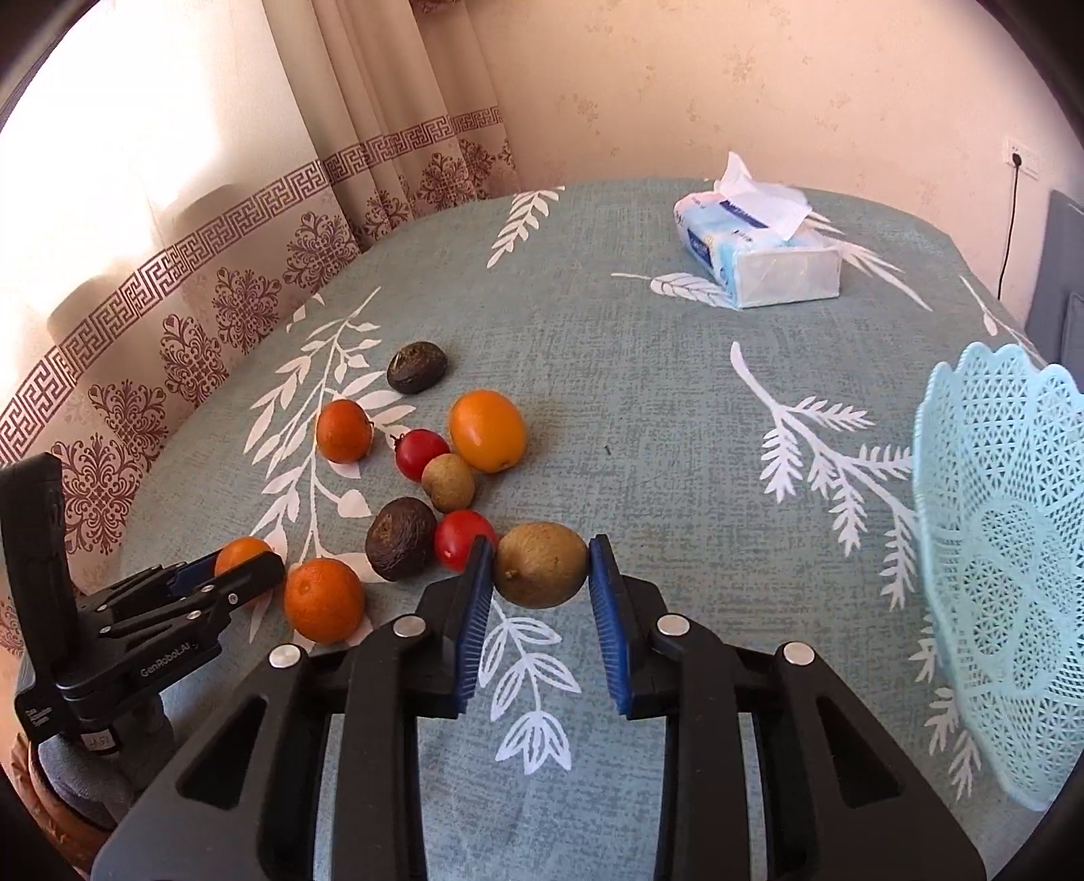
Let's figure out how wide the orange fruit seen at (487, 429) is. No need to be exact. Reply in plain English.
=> About 4 cm.
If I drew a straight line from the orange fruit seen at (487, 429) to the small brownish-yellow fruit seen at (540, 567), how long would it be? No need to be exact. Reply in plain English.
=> ~9 cm
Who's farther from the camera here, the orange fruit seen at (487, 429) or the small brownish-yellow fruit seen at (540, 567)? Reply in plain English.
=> The orange fruit, it's more distant.
